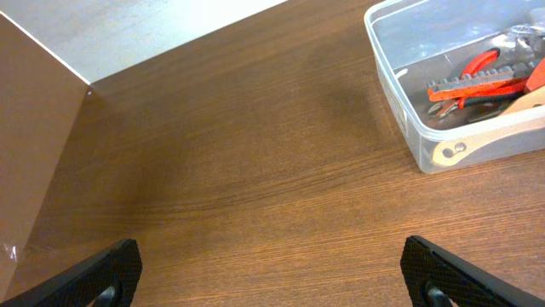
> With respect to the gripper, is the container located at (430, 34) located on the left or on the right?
Looks like right.
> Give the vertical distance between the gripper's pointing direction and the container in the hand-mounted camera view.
Just 2.2 inches up.
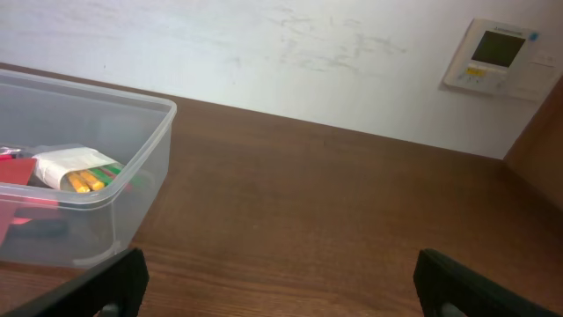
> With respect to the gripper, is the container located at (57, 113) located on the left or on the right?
Looks like left.
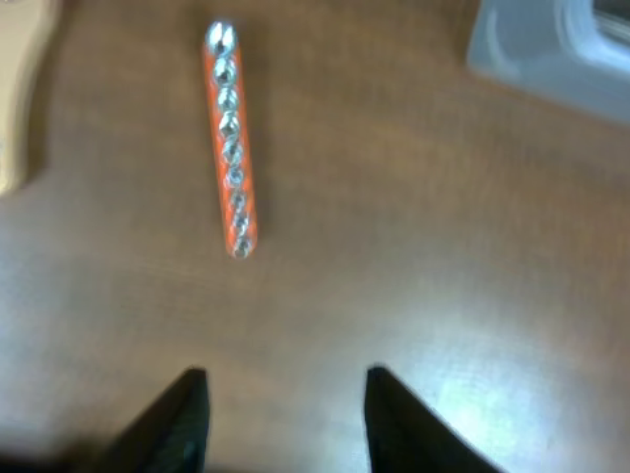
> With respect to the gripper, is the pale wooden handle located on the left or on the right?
Looks like left.
